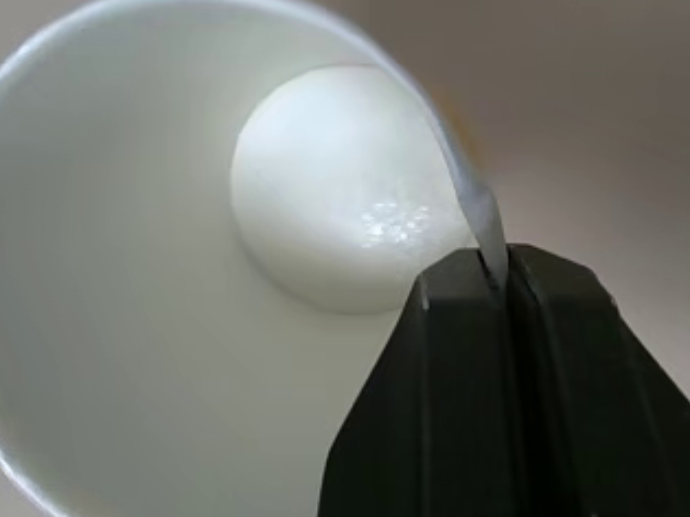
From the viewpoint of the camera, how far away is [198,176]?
154mm

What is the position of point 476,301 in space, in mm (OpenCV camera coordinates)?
(12, 4, 79)

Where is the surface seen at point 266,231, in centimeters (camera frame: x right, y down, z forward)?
(-1.5, -0.5, 16.4)

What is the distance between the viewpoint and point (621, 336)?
2.80 inches

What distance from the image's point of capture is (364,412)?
0.07m

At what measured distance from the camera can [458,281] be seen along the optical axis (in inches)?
3.25

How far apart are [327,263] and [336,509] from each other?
10.1 centimetres

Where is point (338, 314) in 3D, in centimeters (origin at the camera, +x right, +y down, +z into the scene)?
(-0.1, 1.0, 16.6)

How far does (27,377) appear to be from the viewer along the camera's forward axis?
0.343 feet

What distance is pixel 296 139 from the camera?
159mm

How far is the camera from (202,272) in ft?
0.50

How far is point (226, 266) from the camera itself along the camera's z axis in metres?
0.16

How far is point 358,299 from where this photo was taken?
0.542 feet
